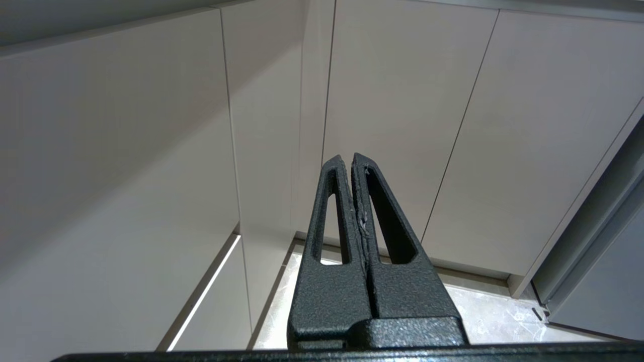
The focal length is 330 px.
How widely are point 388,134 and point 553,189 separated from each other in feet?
1.422

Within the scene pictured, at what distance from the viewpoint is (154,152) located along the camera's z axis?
0.310 meters

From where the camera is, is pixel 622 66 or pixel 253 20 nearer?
pixel 253 20

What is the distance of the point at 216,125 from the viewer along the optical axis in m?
0.415

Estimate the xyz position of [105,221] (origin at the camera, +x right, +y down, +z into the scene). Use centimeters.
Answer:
(-17.8, 3.0, 26.9)

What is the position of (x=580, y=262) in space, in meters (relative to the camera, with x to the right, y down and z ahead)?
(0.698, 0.206, 0.856)

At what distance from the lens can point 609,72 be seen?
62.6cm

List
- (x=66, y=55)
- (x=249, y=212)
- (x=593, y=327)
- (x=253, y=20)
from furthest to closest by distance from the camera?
(x=593, y=327), (x=249, y=212), (x=253, y=20), (x=66, y=55)

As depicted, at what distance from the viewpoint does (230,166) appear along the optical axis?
0.481m

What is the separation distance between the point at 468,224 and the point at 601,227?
29.8cm

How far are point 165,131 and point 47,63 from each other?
0.126 metres

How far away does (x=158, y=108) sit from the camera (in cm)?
30.3

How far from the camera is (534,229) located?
883 millimetres

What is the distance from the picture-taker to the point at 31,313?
0.222 meters

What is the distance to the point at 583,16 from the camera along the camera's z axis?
1.921 feet

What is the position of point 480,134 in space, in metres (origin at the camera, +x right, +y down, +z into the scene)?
(0.378, -0.120, 0.761)

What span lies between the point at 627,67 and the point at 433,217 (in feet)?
1.709

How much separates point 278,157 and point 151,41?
17.14 inches

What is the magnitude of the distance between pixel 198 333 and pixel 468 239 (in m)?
0.775

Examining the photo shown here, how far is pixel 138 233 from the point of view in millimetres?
312

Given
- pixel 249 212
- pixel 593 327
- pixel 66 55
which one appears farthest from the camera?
pixel 593 327

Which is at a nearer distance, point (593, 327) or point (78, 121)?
point (78, 121)

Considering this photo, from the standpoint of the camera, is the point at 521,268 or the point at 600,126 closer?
the point at 600,126
